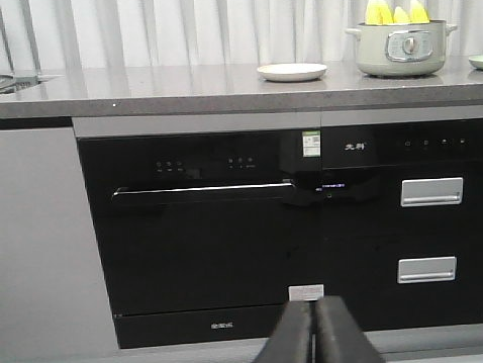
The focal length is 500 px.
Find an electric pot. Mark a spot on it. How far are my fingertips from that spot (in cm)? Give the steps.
Where the fingertips would meet: at (313, 332), depth ≈ 12.0 cm
Electric pot: at (396, 50), depth ≈ 127.8 cm
Ahead = object depth - fingertip depth = 127.8 - 12.0 = 115.8 cm
Right of the fingertips ≈ 21.4 cm
Down from the fingertips ≈ -43.1 cm
Distance = √(ahead² + right² + down²) = √(115.8² + 21.4² + (-43.1)²) = 125.4 cm
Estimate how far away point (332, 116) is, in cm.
123.5
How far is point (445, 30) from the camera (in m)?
1.322
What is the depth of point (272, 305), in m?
1.431
